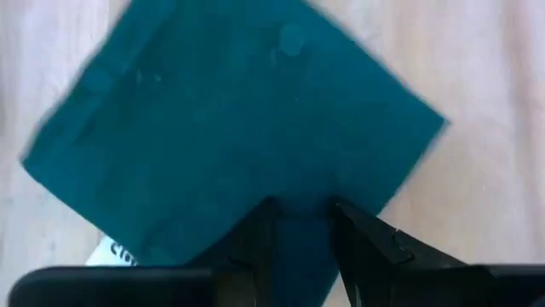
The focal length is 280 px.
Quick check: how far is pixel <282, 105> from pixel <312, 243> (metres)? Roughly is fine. 0.05
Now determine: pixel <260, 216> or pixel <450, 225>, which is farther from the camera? pixel <450, 225>
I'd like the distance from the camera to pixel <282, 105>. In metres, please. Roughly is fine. 0.11
